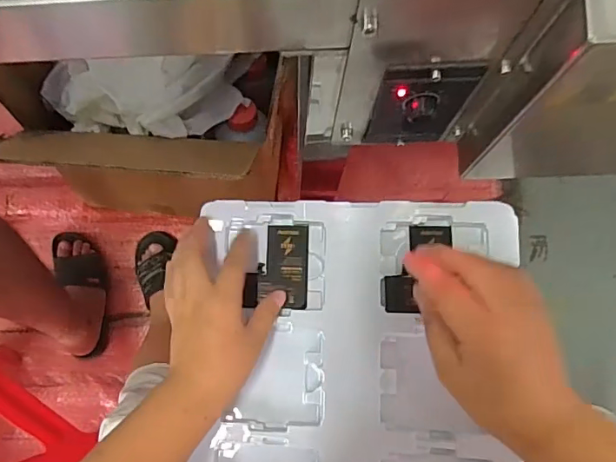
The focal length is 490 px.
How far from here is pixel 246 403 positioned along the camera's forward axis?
0.41 m

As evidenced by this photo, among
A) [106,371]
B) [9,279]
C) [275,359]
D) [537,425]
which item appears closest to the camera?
[537,425]

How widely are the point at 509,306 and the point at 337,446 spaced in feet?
0.63

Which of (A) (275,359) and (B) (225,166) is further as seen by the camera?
(B) (225,166)

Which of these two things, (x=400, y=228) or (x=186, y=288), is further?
(x=400, y=228)

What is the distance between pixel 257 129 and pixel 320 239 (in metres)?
0.37

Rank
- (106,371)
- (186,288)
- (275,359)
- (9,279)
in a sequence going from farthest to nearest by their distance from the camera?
(106,371) > (9,279) > (275,359) > (186,288)

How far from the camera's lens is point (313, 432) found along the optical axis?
41.0 cm

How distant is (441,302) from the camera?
31.9 centimetres

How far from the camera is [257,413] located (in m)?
0.41

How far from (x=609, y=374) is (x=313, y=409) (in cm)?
77.4

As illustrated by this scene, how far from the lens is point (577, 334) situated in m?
0.98

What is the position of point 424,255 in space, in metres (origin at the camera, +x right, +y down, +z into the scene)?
(0.076, 0.018, 0.340)

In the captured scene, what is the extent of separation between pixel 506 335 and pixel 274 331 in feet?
0.67

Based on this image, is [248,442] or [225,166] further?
[225,166]

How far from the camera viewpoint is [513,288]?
310 mm

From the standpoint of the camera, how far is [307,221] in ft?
1.49

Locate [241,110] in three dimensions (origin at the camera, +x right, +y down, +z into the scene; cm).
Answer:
(-10.2, -17.3, 73.2)

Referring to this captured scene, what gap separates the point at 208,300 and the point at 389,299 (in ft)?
0.53

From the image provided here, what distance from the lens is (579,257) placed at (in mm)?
1019

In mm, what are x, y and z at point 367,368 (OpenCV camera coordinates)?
(50, 120, 419)

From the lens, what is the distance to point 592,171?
1081mm

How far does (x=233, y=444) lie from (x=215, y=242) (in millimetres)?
180
